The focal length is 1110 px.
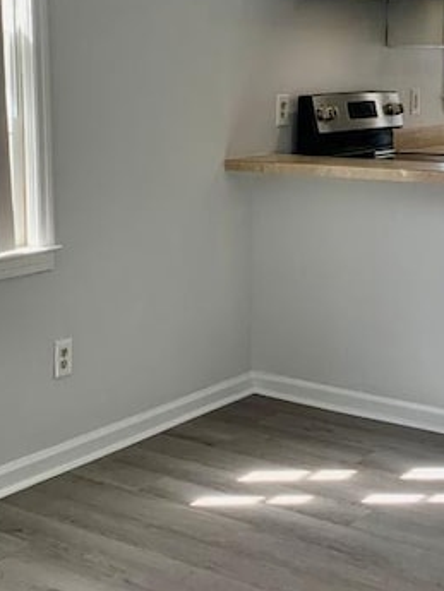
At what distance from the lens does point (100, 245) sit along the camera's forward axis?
143 inches

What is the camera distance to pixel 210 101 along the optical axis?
3997mm

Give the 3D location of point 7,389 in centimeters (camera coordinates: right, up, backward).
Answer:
(-65, -28, -337)

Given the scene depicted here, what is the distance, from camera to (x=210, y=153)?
159 inches

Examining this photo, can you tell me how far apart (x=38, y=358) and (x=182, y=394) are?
2.53 ft

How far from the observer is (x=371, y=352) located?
13.5 feet

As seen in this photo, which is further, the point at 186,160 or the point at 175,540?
the point at 186,160

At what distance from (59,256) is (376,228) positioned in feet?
3.98

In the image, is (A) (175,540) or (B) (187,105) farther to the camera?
(B) (187,105)

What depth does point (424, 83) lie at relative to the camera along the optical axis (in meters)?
5.15

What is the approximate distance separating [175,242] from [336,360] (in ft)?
2.55

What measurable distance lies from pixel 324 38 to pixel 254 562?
2371 mm

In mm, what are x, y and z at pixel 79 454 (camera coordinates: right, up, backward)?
(-464, -518, -3647)

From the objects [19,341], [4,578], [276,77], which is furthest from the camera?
[276,77]

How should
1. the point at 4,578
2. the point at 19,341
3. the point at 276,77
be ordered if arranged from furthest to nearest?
the point at 276,77
the point at 19,341
the point at 4,578

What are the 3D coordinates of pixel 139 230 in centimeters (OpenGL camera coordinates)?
(-28, 22, -378)

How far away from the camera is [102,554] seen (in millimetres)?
2990

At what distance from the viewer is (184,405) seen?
4.07m

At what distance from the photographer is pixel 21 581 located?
2.84 meters

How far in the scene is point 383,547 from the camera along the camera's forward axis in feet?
9.94

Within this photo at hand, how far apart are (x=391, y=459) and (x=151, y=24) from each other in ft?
5.41

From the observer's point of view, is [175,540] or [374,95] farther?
[374,95]

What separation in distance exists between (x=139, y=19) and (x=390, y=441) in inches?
65.4
